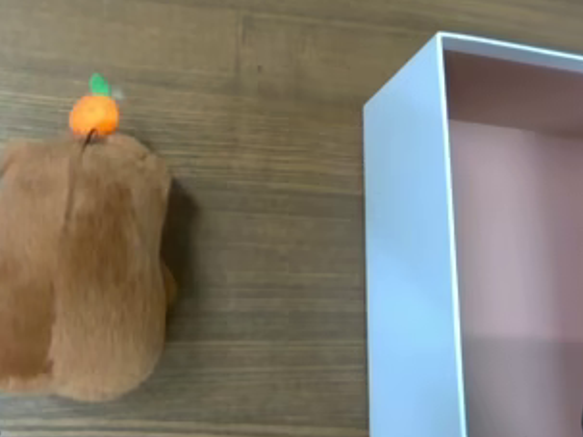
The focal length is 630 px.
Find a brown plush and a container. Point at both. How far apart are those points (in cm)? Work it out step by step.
Brown plush: at (68, 299), depth: about 21.4 cm
Container: at (578, 231), depth: about 38.2 cm
Offset in the image plane: about 25.3 cm
Depth offset = 38.2 - 21.4 = 16.8 cm
Total distance = sqrt(offset in the image plane^2 + depth offset^2) = sqrt(25.3^2 + 16.8^2) = 30.4 cm
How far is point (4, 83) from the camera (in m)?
0.32
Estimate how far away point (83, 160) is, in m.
0.24
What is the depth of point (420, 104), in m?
0.29
